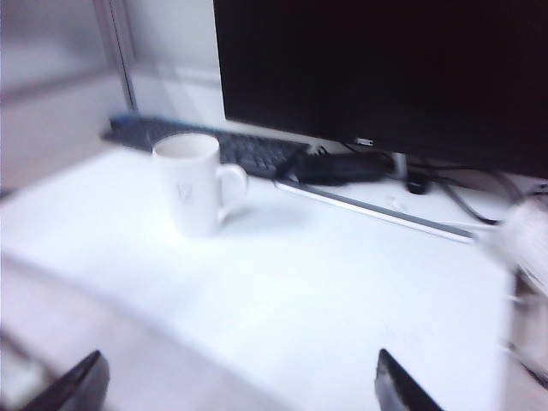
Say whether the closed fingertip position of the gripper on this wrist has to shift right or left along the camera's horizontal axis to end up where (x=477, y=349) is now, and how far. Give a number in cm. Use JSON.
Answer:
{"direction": "right", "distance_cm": 20.0}

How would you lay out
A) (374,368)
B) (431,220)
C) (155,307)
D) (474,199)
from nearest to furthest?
(374,368) → (155,307) → (431,220) → (474,199)

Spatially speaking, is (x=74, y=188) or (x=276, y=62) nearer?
(x=276, y=62)

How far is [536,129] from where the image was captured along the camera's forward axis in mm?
461

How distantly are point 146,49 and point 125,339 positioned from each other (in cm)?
85.2

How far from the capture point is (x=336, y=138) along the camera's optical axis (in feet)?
2.009

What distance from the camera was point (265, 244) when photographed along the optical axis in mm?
532

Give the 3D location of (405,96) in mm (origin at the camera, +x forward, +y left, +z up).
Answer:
(525, -170, 145)

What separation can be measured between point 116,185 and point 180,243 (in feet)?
0.745

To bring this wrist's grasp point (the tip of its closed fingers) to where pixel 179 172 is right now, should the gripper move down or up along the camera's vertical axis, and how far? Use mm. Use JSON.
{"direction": "up", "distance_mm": 76}

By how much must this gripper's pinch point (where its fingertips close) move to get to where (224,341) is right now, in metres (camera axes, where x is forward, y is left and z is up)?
(0.298, 0.046, -0.101)

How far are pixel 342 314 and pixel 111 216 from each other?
0.385 m

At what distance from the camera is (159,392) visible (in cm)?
34.9

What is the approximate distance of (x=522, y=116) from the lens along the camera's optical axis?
0.462 m

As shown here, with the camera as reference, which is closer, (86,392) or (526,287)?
(86,392)

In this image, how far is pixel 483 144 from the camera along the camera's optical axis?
19.66 inches

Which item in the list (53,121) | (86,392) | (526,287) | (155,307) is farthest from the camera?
(53,121)

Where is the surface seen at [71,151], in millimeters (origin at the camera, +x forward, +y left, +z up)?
(954, 505, 129)

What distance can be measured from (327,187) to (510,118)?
0.929 feet

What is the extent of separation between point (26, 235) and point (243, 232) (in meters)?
0.311

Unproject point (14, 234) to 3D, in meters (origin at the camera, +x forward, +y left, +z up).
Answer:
(0.565, 0.382, -0.043)

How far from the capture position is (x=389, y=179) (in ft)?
2.213

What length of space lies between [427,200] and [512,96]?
0.205 meters

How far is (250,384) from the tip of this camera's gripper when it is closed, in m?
0.287

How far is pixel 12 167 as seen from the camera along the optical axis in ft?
2.890

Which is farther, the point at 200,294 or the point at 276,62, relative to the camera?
the point at 276,62

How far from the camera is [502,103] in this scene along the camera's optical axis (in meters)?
0.467
